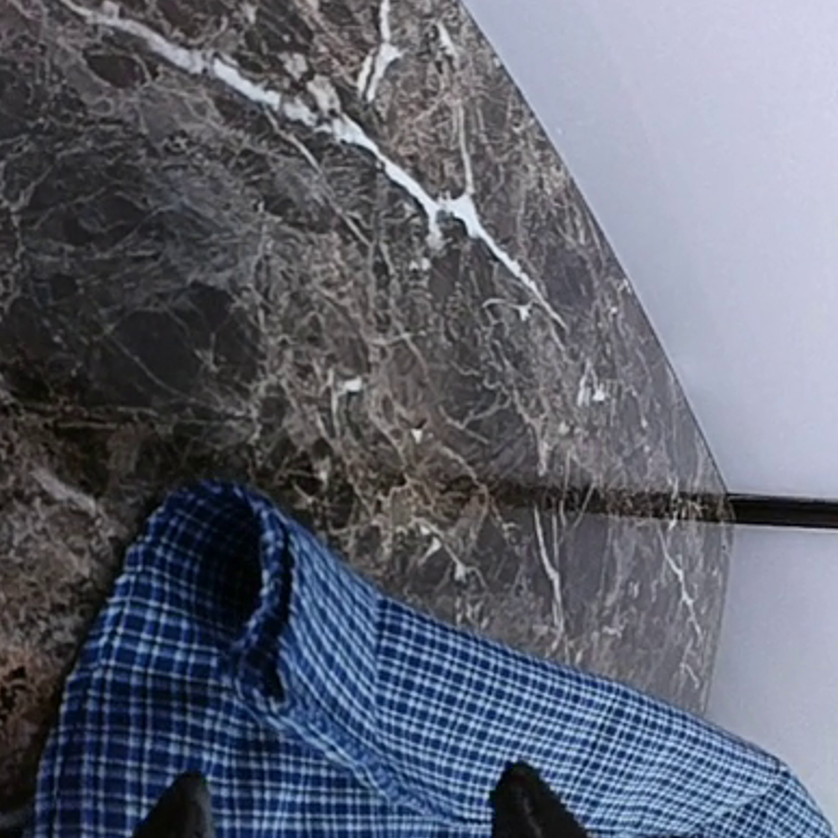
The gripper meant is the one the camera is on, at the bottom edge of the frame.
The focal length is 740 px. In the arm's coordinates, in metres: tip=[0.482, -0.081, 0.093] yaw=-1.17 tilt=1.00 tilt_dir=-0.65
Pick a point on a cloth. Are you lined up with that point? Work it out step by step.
Cloth: pixel (349, 728)
Spot straight below the gripper: (68, 685)
Error right in the picture ≈ 0.060 m
Error up in the picture ≈ -0.022 m
Picture right, in the arm's axes = (cos(yaw), sin(yaw)) = (cos(-1.17), sin(-1.17)) = (0.390, -0.921)
Picture up, in the arm's axes = (-sin(yaw), cos(yaw)) = (0.921, 0.390)
Move = error right * picture right + error up * picture up = 0.060 * (0.390, -0.921) + (-0.022) * (0.921, 0.390) = (0.003, -0.064) m
New position = tip + move = (0.482, -0.081) + (0.003, -0.064) = (0.485, -0.145) m
Distance to move = sqrt(0.003^2 + (-0.064)^2) = 0.064 m
Lined up (within 0.02 m)? 0.064 >= 0.02, so no
